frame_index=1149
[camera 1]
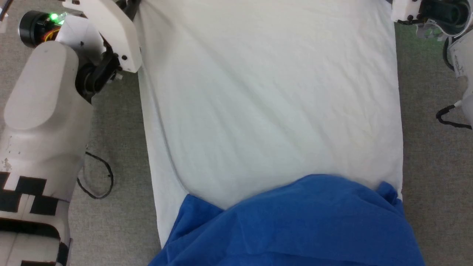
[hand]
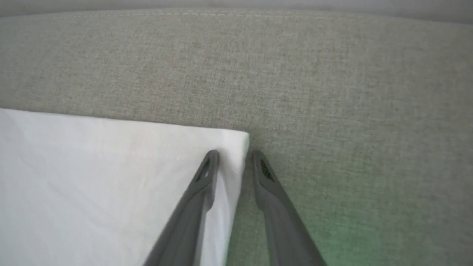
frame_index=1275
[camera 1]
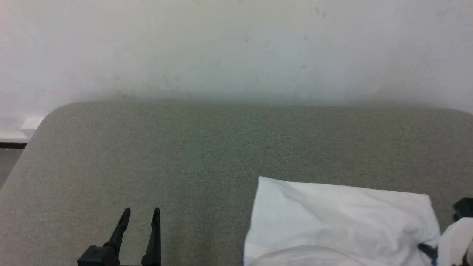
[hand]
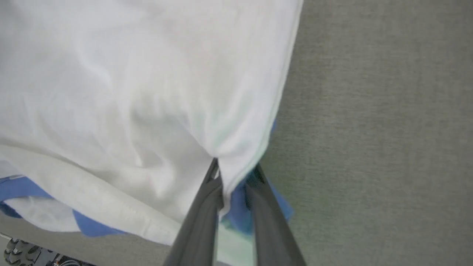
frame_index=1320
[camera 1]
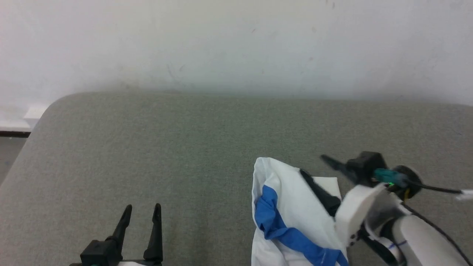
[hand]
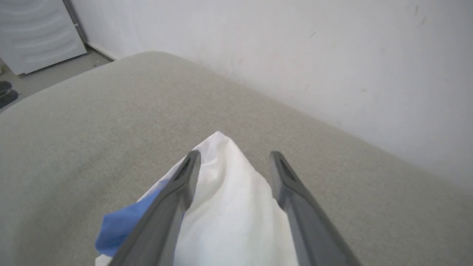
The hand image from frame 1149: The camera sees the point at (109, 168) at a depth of 11.9 centimeters.
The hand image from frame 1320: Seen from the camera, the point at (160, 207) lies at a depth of 7.3 centimeters.
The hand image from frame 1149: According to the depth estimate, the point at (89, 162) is 11.9 centimeters from the camera.
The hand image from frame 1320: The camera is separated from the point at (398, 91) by 37.3 centimeters.
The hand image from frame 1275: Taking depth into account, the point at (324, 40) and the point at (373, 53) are 3.3 centimeters apart.
